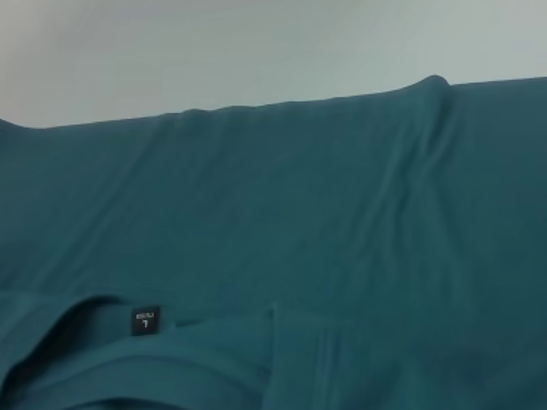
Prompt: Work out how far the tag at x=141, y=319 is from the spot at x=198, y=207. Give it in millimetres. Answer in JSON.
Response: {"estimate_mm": 105}

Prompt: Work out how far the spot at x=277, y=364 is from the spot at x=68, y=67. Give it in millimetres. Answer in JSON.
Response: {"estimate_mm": 493}

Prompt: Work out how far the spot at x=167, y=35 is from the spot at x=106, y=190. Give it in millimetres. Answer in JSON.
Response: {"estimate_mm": 243}

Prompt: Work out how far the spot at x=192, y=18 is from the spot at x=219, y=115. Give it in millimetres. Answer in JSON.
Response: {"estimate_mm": 213}

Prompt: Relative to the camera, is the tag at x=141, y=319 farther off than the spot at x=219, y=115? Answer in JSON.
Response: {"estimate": false}

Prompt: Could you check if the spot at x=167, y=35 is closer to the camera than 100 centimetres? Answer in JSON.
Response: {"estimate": true}

